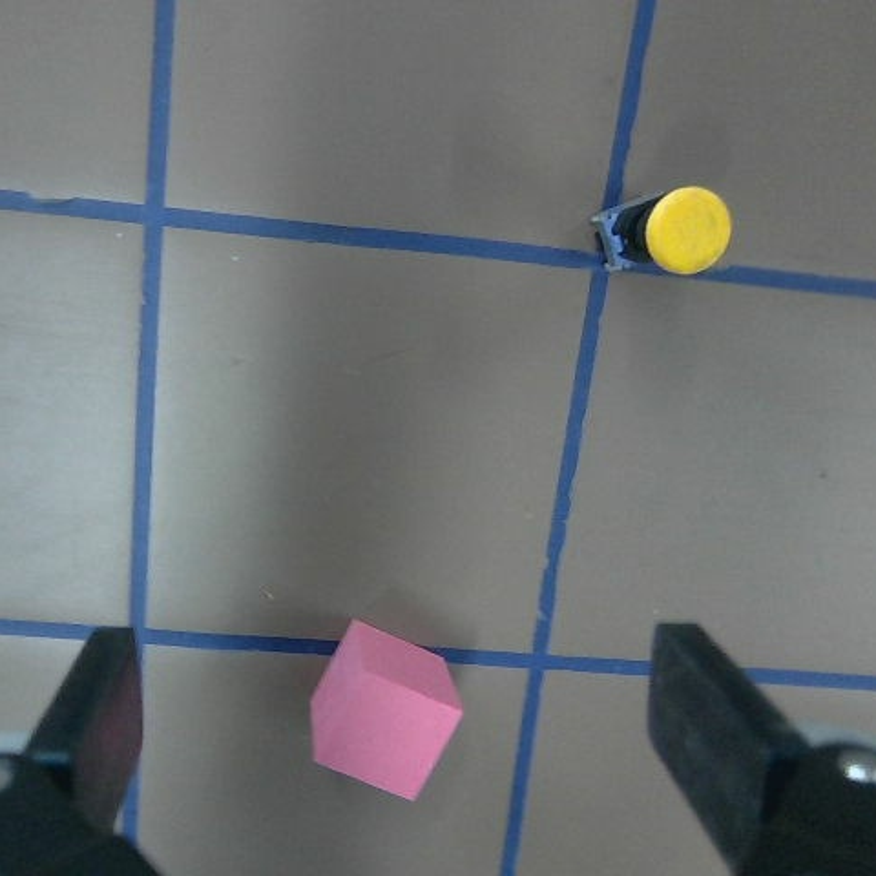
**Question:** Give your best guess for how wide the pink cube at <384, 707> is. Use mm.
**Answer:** Approx. 80 mm

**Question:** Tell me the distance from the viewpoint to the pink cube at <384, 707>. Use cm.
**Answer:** Approx. 43.7 cm

